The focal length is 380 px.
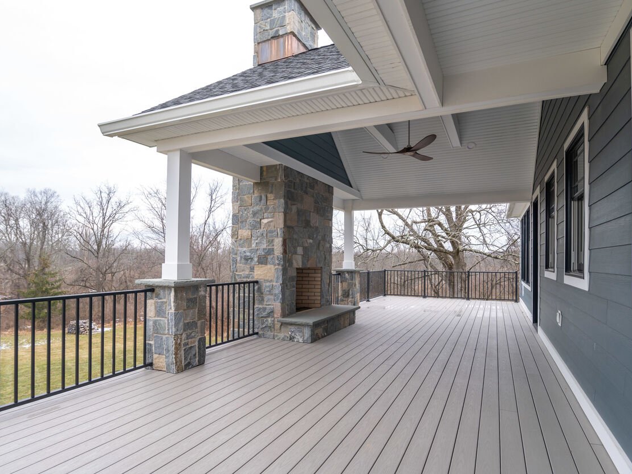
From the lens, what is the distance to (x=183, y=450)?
231 cm

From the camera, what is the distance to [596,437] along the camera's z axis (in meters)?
2.47

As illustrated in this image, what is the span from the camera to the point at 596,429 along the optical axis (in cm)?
251

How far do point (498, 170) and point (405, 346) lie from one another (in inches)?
149

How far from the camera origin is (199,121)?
3.66 metres

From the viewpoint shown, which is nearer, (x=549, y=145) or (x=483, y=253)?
(x=549, y=145)

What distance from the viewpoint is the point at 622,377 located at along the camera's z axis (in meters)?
2.06

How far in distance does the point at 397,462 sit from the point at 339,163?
5626 mm

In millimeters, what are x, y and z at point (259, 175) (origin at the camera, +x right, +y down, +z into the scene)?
(-836, -898, 5612)

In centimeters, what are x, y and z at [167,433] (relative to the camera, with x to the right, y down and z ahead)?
(-98, 130, 254)

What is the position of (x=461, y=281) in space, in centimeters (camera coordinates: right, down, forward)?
(487, 149, 1274)

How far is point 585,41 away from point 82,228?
15098mm

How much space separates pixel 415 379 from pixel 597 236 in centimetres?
202

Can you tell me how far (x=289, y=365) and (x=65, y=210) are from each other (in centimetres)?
1298

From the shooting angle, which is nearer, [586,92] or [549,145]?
[586,92]

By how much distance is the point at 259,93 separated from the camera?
3215 millimetres

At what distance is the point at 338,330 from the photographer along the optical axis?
6173 millimetres

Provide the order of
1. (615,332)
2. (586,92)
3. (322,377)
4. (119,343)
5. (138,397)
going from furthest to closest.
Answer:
(119,343), (322,377), (138,397), (586,92), (615,332)

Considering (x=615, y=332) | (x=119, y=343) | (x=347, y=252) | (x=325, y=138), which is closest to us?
(x=615, y=332)

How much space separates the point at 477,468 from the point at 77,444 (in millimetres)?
2391

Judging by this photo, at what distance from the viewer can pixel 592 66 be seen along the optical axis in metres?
2.55

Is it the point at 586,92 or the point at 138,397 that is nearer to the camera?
the point at 586,92

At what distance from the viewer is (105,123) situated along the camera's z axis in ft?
12.8
